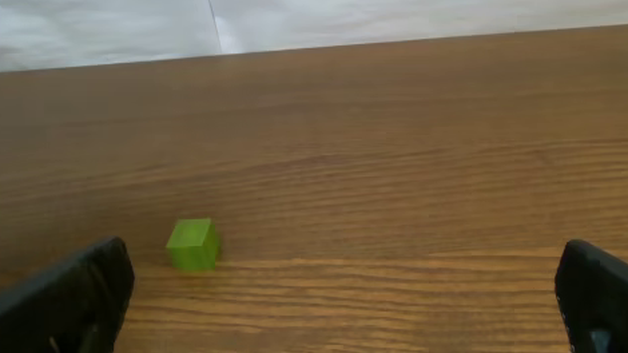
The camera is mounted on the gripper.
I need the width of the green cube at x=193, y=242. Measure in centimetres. about 3.5 centimetres
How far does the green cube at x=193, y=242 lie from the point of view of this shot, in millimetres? about 306 millimetres
